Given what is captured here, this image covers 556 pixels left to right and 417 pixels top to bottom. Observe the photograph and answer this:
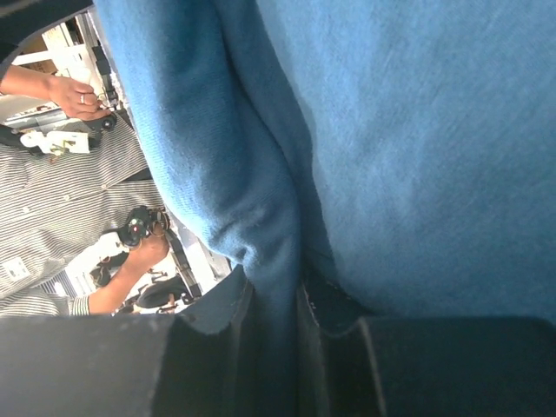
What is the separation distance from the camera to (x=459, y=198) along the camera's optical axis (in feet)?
0.221

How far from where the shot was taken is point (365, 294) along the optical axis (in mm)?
95

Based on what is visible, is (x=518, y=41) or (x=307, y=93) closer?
(x=518, y=41)

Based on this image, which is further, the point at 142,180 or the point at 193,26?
the point at 142,180

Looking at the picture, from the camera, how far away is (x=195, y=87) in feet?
0.309

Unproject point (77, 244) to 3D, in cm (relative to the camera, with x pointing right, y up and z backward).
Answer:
(-62.5, -11.5, -102.2)

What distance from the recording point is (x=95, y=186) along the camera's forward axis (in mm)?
1026

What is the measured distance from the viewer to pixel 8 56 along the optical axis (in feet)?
0.542

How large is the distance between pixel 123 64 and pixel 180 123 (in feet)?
0.080

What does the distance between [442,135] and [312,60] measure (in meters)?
0.040

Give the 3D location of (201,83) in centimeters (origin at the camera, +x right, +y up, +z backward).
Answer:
(-2.2, 3.5, -9.5)

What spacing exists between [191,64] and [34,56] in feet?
8.603

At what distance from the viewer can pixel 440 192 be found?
6.9 cm

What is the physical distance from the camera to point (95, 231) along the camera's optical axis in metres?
1.045

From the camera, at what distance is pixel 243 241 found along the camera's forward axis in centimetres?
10.3

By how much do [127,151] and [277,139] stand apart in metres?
1.091

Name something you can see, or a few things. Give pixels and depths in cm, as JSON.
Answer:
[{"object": "striped shirt", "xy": [52, 217], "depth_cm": 97.4}]

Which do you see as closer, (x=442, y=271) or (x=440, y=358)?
(x=440, y=358)
